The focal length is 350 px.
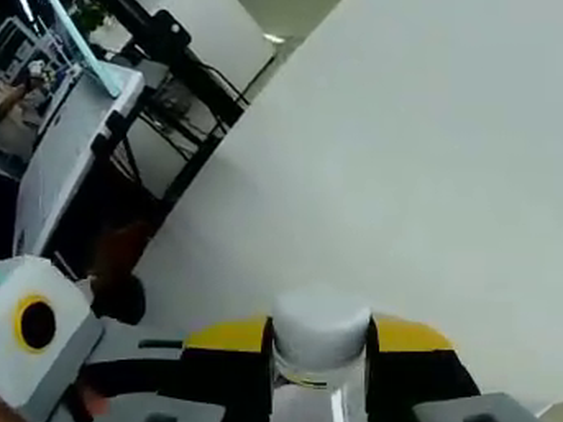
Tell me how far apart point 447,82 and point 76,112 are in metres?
0.42

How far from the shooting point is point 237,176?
370mm

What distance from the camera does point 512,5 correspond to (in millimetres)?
257

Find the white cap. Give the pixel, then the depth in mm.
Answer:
(319, 325), 100 mm

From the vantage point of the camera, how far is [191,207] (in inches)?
15.34

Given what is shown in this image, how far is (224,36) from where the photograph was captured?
161.6 cm

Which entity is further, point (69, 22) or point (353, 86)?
point (353, 86)

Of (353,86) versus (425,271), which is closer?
(425,271)

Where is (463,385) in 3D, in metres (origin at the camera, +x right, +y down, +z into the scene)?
(0.041, 0.043, 0.067)

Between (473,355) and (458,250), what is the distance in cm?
7.1

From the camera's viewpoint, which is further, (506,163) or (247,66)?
(247,66)

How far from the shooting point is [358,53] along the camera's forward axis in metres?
0.35

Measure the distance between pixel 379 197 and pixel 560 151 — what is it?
145mm

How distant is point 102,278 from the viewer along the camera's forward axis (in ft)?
1.95

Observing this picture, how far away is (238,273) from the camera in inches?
12.05

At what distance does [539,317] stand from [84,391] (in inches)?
10.29

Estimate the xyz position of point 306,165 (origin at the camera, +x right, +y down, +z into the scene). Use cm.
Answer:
(2.3, -4.3, 32.0)

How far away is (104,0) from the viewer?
0.33 metres
